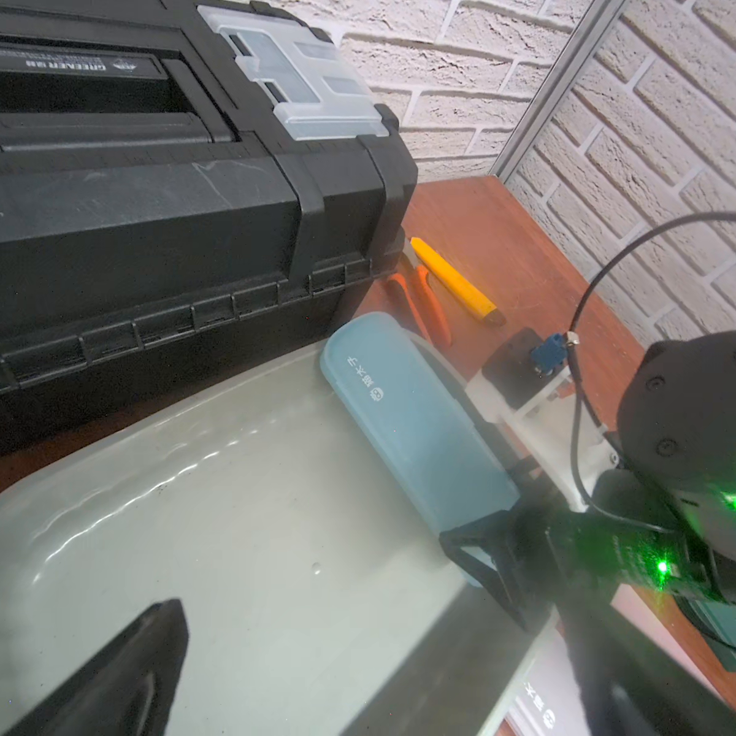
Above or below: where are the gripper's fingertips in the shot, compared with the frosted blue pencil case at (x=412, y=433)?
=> below
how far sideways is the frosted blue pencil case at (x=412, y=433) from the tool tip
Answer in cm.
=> right by 2.4 cm
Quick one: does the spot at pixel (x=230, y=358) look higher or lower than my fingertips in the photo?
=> higher
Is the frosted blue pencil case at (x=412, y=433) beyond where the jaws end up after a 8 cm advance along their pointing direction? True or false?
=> true
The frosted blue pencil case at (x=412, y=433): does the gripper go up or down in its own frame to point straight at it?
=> down
